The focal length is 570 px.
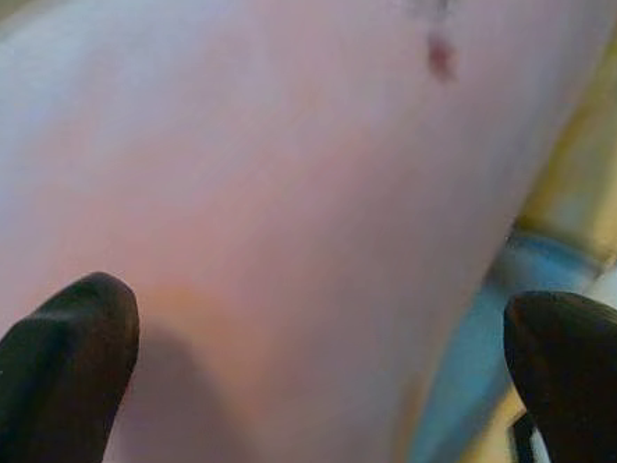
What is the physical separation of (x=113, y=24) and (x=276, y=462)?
0.157 meters

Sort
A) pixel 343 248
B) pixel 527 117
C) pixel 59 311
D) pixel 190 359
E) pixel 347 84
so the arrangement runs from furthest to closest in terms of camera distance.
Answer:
1. pixel 527 117
2. pixel 347 84
3. pixel 343 248
4. pixel 190 359
5. pixel 59 311

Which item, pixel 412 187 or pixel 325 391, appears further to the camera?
pixel 412 187

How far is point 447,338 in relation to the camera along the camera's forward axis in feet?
0.505

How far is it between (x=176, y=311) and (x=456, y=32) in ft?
0.383

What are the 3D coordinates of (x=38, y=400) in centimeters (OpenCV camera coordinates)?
(-3.1, 1.9, 6.3)

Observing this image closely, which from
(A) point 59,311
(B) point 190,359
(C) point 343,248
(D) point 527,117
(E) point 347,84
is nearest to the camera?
(A) point 59,311

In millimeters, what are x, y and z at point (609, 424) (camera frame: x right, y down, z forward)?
(39, 25, 74)

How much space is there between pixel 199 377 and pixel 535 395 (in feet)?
0.194

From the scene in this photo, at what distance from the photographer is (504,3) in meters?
0.182

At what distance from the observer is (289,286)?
0.118 metres

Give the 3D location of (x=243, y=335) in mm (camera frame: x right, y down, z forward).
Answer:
(-13, 21, 111)

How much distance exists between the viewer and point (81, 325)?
77mm

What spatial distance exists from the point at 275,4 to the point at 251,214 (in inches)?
3.23

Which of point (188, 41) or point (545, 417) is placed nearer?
point (545, 417)

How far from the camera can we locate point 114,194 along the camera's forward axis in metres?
0.134

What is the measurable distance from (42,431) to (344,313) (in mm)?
72

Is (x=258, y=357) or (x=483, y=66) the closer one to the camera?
(x=258, y=357)

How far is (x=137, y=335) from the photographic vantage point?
0.346 ft

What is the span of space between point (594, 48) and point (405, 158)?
0.112 metres

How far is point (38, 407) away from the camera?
6.2 centimetres

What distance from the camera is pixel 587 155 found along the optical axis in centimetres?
22.9

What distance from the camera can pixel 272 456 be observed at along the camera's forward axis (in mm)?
105
